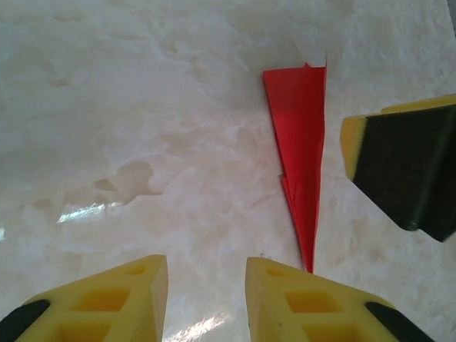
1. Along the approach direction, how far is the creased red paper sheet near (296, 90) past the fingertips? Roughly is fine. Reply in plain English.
The fingertips would come level with the creased red paper sheet after a forward move of 9 in.
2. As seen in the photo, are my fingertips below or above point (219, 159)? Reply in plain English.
In the photo, the fingertips are below point (219, 159).
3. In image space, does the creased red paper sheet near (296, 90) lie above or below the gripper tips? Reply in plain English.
The creased red paper sheet near (296, 90) appears above the gripper tips in the image.
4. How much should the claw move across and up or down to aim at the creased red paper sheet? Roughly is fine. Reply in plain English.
To face the creased red paper sheet head-on, the hand should translate 3 in right and 0 in up.
